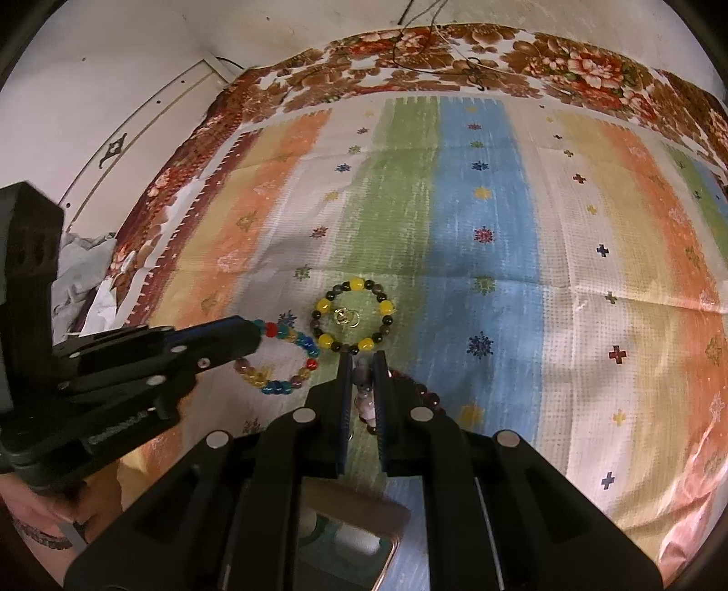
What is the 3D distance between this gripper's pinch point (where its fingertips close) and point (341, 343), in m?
0.129

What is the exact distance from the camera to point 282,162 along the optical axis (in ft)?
1.430

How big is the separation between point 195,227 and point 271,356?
0.322 metres

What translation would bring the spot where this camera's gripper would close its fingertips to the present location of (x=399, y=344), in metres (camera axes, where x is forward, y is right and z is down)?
(0.111, 0.030, 0.007)

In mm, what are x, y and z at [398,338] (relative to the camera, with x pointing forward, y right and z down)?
(243, 30, 39)

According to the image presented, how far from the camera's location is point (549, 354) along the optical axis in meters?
0.196

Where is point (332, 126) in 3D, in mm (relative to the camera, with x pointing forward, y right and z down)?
(455, -59, -316)

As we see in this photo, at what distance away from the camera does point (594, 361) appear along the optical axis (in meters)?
0.178

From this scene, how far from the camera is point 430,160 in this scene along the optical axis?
13.35 inches

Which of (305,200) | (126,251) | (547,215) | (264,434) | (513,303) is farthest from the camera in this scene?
(126,251)

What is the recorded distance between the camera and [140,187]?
63.7 centimetres

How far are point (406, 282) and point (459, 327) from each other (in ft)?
0.221

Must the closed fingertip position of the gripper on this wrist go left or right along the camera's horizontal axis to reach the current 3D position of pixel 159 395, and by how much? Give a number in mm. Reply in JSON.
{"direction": "left", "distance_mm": 73}

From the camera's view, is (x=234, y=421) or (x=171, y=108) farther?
(x=171, y=108)

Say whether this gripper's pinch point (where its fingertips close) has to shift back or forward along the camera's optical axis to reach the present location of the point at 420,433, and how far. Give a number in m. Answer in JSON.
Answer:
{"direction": "back", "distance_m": 0.057}

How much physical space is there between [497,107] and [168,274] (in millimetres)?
645

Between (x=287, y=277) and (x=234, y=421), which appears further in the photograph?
(x=287, y=277)

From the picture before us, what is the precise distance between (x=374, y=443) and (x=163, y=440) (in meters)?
0.261

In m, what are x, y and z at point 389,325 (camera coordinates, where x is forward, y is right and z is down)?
(0.249, 0.023, 0.027)

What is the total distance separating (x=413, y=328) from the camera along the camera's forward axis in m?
0.243

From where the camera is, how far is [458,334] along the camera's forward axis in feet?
0.747

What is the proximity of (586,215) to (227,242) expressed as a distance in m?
0.479

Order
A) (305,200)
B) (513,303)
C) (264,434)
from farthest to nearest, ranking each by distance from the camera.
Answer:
1. (305,200)
2. (513,303)
3. (264,434)

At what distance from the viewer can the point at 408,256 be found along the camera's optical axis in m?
0.278

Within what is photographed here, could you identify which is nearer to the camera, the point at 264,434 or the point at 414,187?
the point at 264,434

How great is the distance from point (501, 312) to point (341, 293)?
15.5 centimetres

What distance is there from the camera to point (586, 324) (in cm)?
19.4
